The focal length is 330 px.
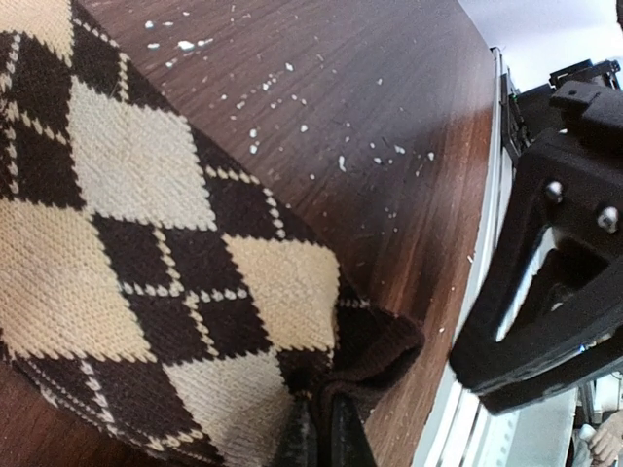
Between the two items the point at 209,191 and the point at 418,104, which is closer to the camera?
the point at 209,191

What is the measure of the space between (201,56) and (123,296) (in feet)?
0.268

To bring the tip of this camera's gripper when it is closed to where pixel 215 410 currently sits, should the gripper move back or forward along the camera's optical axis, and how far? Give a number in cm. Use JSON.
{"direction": "back", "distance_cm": 2.0}

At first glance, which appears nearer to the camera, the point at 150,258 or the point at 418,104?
the point at 150,258

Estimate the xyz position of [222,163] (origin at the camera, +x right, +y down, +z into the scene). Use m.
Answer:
(-0.027, -0.022, 0.087)

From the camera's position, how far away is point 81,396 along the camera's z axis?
54mm

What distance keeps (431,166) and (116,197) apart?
0.529ft

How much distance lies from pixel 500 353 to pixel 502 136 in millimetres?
301

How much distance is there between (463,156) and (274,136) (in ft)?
0.527

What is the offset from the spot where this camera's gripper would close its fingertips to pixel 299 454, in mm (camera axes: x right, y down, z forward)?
(-6, -5, -31)

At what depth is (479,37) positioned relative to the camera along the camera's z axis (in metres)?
0.375

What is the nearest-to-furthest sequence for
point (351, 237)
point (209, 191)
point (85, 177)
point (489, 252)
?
point (85, 177), point (209, 191), point (351, 237), point (489, 252)

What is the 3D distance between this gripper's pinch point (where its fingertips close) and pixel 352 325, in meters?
0.029

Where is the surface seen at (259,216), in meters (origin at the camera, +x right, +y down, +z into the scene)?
(-0.017, -0.007, 0.091)

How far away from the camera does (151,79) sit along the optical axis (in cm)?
8.3

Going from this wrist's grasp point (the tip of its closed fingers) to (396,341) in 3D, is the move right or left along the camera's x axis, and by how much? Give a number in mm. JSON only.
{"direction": "right", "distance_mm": 24}

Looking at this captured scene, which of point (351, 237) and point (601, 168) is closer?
point (601, 168)

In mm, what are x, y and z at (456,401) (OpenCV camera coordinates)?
(76, 88, 158)

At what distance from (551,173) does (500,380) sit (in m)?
0.063

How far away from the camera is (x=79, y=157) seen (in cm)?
6.2

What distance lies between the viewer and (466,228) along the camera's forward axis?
19.5cm

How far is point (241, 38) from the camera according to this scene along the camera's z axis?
107 mm

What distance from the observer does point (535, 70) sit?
17.80 inches

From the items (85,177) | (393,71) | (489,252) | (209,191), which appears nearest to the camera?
(85,177)

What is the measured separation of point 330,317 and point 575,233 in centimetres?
8.2

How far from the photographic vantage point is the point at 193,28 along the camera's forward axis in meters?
0.094

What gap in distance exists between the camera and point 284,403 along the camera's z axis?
8.6 cm
